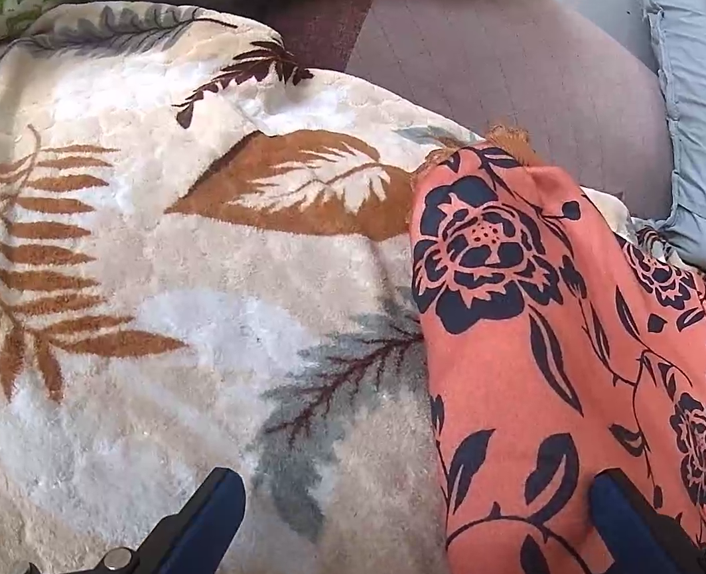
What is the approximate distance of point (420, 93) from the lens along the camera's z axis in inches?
16.11

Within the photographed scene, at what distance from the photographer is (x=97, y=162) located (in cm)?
19.1

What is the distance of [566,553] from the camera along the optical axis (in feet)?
0.280

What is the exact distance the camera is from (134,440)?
0.381ft

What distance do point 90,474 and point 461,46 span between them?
46.2 centimetres

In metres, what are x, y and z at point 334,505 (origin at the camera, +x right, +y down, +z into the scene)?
(-0.008, 0.074, 0.125)

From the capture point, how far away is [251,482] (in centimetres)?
12.2

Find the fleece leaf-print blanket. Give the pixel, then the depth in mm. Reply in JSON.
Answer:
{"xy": [103, 324], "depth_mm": 138}

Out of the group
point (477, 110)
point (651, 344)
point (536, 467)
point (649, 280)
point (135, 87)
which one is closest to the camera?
point (536, 467)

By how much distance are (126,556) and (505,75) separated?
1.612ft

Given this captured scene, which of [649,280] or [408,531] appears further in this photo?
[649,280]

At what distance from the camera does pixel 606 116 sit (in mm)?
410

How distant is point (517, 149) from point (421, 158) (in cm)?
11.8

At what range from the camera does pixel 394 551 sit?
12.0cm

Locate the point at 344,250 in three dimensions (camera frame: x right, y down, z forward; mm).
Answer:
(-4, -19, 208)

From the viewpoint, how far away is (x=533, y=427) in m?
0.107

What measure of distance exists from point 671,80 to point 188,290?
622 millimetres

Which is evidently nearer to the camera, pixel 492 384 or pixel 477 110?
pixel 492 384
